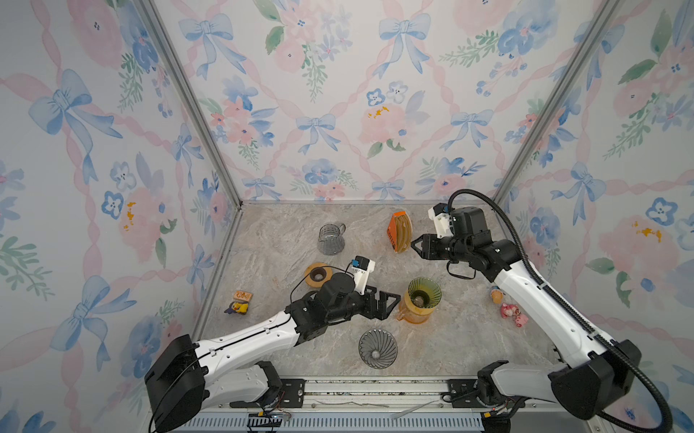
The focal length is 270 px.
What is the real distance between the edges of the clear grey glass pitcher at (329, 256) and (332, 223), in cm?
12.6
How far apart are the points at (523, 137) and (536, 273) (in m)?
0.764
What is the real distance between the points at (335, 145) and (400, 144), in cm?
25.9
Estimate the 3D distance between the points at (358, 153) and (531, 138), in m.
0.652
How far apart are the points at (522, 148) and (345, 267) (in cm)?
83.3
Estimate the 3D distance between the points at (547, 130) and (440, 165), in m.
0.382
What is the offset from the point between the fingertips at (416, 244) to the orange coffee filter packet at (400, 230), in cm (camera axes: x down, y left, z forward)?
-4.0, 0.1, 26.1
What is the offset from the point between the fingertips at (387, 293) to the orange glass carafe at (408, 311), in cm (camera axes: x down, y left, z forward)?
7.9, -7.8, 9.8
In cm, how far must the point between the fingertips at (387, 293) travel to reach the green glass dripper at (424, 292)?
17.0
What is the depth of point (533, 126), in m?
0.995
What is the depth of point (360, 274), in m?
0.684
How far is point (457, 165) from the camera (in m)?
1.143
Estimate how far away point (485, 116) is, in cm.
97.7
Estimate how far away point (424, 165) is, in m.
1.144
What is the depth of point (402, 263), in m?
1.038
